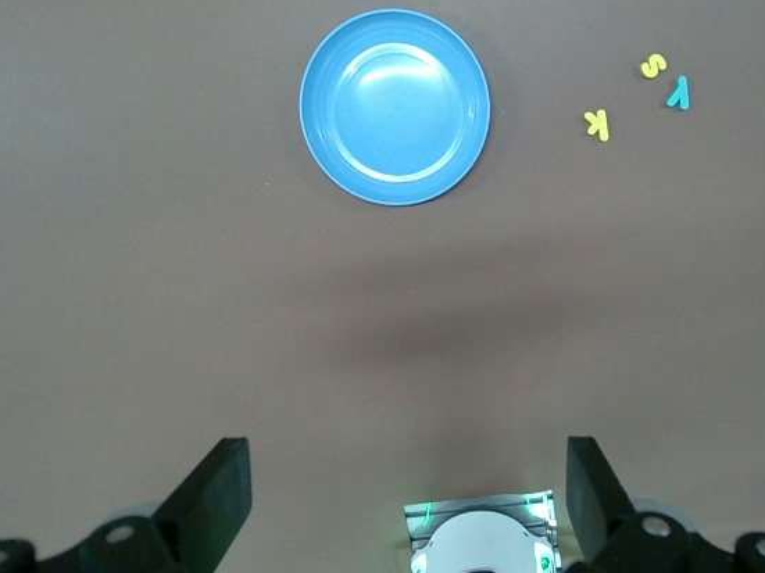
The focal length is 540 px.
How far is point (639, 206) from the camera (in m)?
0.598
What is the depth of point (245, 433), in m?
0.671
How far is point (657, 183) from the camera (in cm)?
59.2
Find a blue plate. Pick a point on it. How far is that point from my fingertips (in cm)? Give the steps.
Where the fingertips would meet: at (410, 449), depth ~ 16.4 cm
Blue plate: at (394, 93), depth ~ 56.7 cm
Ahead = object depth - fingertip depth = 56.7 - 16.4 = 40.3 cm
Right of the fingertips ~ -4.2 cm
Down from the fingertips ~ -22.3 cm
Straight-line distance = sqrt(ahead**2 + right**2 + down**2) = sqrt(40.3**2 + (-4.2)**2 + (-22.3)**2) = 46.2 cm
